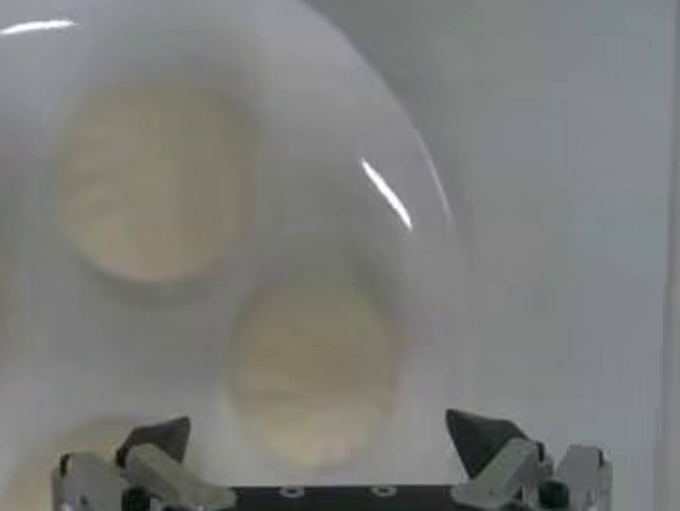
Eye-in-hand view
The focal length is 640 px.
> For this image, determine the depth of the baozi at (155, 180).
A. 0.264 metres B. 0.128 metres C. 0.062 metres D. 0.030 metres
A.
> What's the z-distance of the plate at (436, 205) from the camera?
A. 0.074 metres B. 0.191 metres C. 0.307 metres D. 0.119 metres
C.
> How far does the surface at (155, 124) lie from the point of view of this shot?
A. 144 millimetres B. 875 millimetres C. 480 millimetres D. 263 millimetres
D.
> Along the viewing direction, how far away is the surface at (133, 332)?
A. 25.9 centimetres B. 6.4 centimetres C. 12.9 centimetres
A.
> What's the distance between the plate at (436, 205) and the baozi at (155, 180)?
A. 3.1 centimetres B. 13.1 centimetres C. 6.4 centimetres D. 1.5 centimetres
B.
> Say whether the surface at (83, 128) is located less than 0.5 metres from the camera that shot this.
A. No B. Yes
B.
